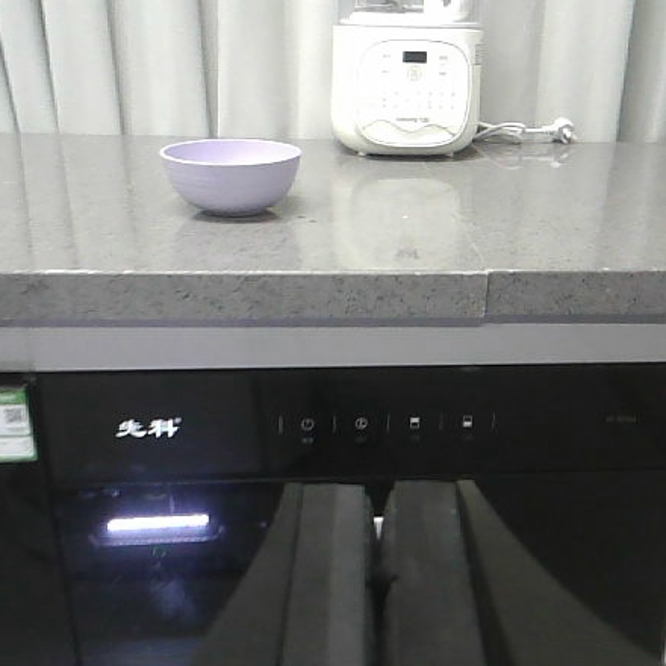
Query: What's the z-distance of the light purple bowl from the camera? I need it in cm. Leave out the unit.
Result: 68.4
